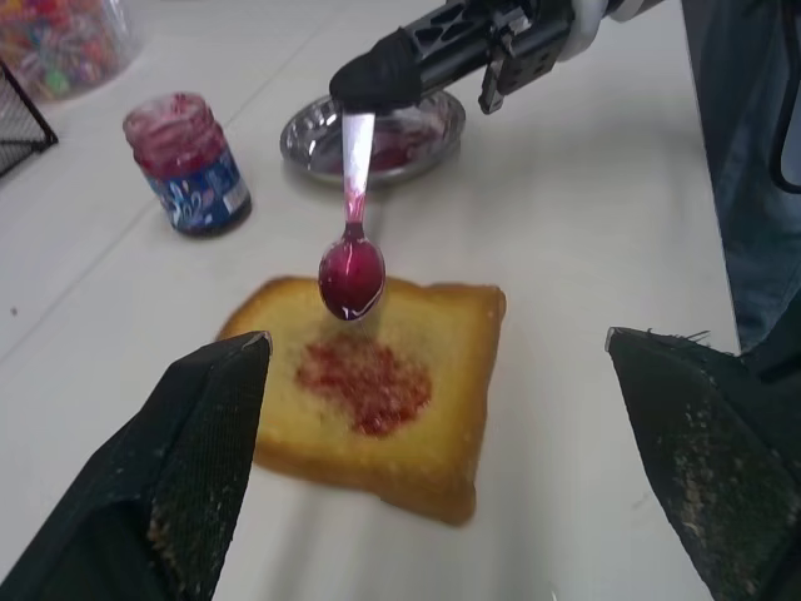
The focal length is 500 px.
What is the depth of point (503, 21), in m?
0.22
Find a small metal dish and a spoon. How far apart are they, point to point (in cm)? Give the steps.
Small metal dish: at (416, 137), depth ≈ 38.7 cm
Spoon: at (352, 276), depth ≈ 22.8 cm
Gap in the image plane ≈ 12.5 cm
Depth gap = 38.7 − 22.8 = 15.9 cm
Total distance = √(gap in the image plane² + depth gap²) = √(12.5² + 15.9²) = 20.2 cm
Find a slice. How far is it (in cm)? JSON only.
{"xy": [373, 407], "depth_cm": 21.4}
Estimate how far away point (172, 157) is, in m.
0.30
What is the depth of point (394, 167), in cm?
36.4
